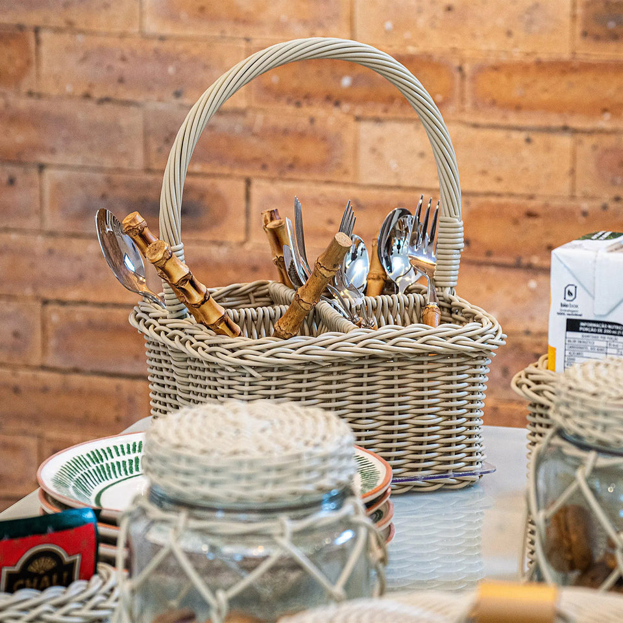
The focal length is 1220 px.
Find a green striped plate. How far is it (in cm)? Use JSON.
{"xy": [125, 476], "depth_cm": 80.5}
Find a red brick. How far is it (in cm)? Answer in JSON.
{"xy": [473, 158], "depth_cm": 142.2}
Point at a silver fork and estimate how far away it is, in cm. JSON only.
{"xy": [425, 258], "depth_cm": 100.1}
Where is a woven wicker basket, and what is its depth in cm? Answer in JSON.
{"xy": [331, 353], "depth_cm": 82.1}
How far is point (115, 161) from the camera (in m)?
1.541
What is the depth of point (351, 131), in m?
1.459
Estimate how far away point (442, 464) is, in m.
0.867
